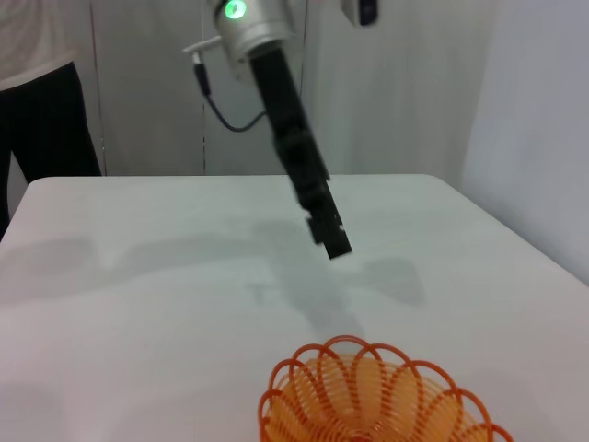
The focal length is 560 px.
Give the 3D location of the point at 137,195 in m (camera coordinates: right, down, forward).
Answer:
(-0.210, -0.034, 0.719)

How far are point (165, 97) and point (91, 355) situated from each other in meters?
1.352

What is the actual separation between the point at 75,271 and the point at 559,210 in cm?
55.4

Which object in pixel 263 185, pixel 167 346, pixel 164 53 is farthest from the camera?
pixel 164 53

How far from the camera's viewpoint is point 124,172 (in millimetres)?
1767

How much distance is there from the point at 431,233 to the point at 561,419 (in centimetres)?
31.2

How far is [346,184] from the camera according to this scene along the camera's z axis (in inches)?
32.72

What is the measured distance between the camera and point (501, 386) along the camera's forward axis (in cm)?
45.2

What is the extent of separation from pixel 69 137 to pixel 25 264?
66.2 centimetres

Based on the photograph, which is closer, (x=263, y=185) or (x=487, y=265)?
(x=487, y=265)

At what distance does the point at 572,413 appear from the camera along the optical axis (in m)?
0.430

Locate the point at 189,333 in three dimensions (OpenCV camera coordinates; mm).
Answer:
(-94, 94, 472)

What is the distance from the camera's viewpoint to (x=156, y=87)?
1.659m

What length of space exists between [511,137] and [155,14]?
1.142m

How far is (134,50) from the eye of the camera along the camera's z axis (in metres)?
1.597

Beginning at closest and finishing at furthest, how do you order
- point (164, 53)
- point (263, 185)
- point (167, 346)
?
point (167, 346), point (263, 185), point (164, 53)

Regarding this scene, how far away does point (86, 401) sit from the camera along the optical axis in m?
0.393

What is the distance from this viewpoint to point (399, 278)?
593mm

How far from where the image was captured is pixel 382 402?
362 mm

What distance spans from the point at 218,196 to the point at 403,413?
1.488ft

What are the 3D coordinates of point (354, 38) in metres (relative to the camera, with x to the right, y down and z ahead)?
(0.124, -0.425, 1.293)

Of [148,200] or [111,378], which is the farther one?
[148,200]
